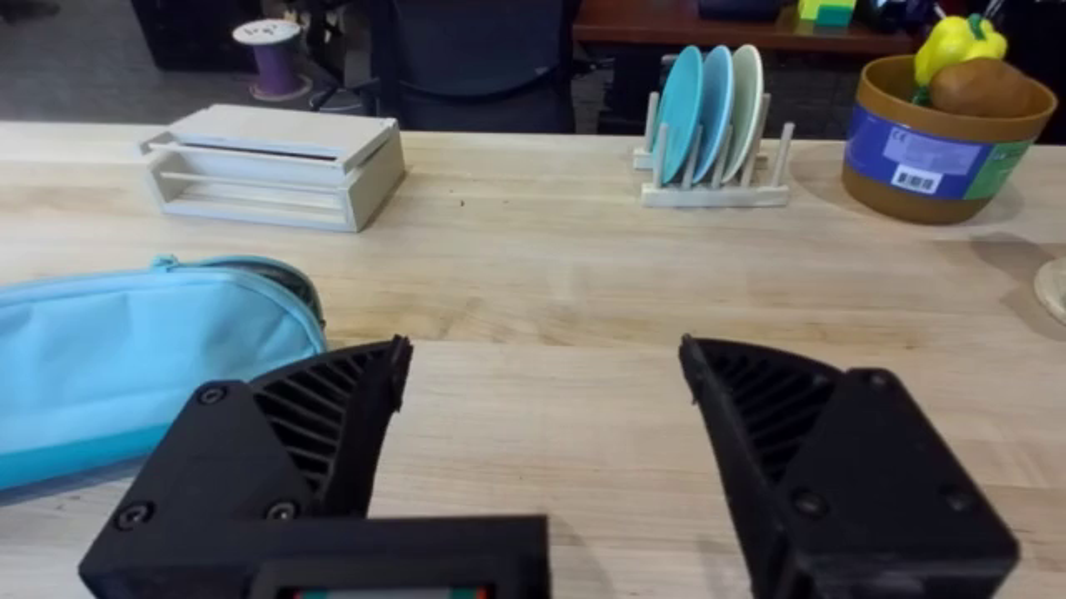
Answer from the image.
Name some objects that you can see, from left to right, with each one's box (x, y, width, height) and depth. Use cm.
1. light blue pencil case: [0, 256, 326, 233], 30.3 cm
2. white wooden box: [142, 105, 263, 126], 50.1 cm
3. black office chair: [360, 0, 220, 133], 136.0 cm
4. wooden dish rack: [633, 92, 162, 116], 54.6 cm
5. blue plate: [653, 47, 50, 136], 48.3 cm
6. blue plate: [693, 45, 42, 136], 46.1 cm
7. cream plate: [723, 45, 40, 136], 46.5 cm
8. brown pot: [843, 55, 215, 170], 54.3 cm
9. yellow bell pepper: [914, 13, 94, 75], 48.8 cm
10. brown potato: [929, 58, 104, 60], 47.3 cm

